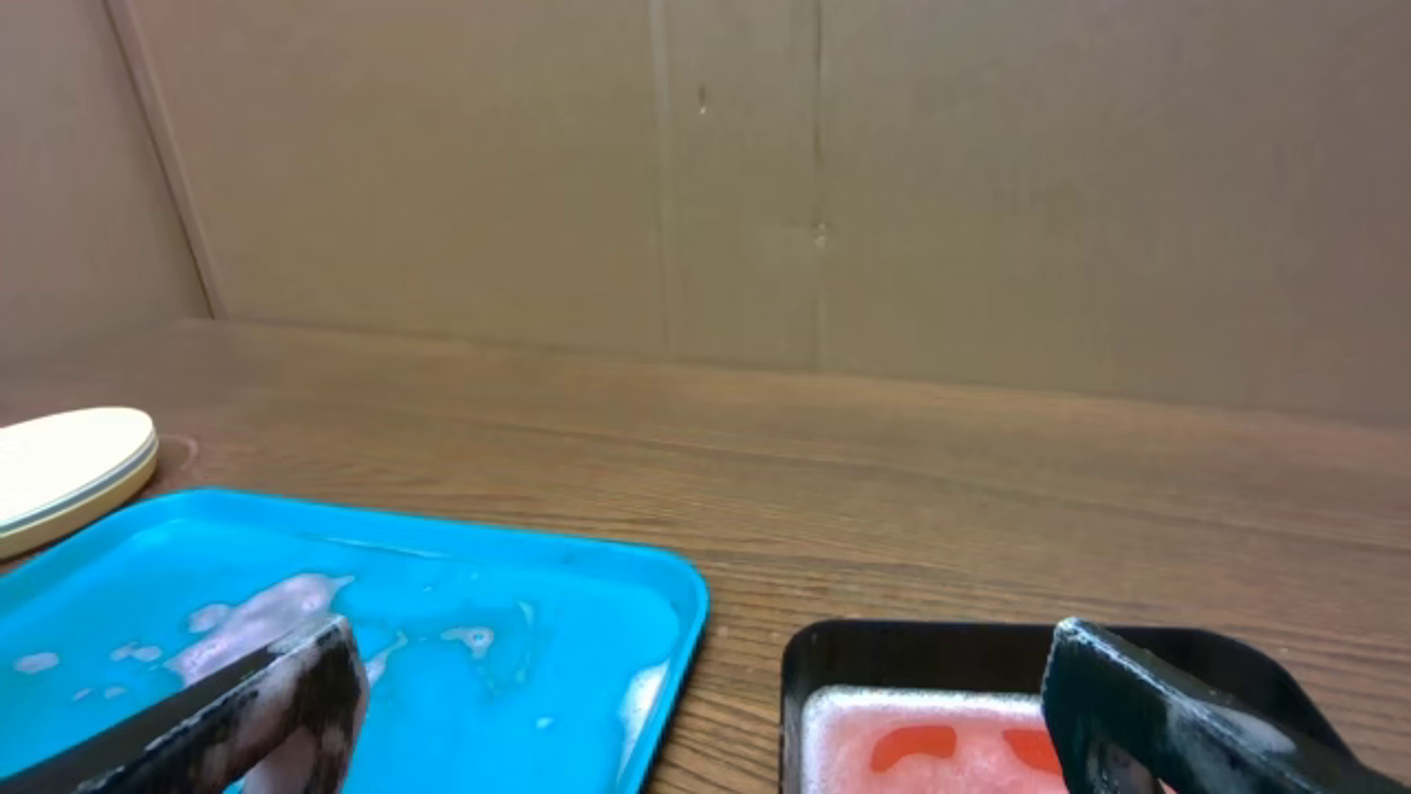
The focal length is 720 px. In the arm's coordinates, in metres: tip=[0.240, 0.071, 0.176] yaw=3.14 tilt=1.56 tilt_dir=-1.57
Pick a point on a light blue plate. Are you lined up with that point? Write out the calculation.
Light blue plate: at (525, 629)
Spot straight below the gripper: below the picture
Offset right in the picture ~ -0.103 m
Offset up in the picture ~ 0.208 m
Picture right, in the arm's axes = (cos(yaw), sin(yaw)) = (cos(3.14), sin(3.14)) = (-1.000, 0.002)
Picture up, in the arm's axes = (-sin(yaw), cos(yaw)) = (-0.002, -1.000)
Move = offset right * picture right + offset up * picture up = -0.103 * (-1.000, 0.002) + 0.208 * (-0.002, -1.000) = (0.103, -0.208) m
New position = tip + move = (0.240, 0.071) + (0.103, -0.208) = (0.343, -0.137) m
Length of the move = sqrt(0.103**2 + (-0.208)**2) = 0.232 m
Lined up (within 0.02 m)? 0.232 >= 0.02, so no
